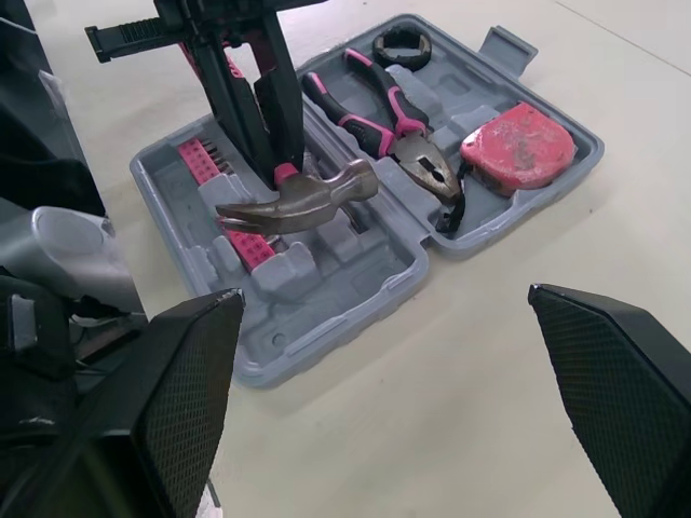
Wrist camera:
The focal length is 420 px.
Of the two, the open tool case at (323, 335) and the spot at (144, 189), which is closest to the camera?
the open tool case at (323, 335)
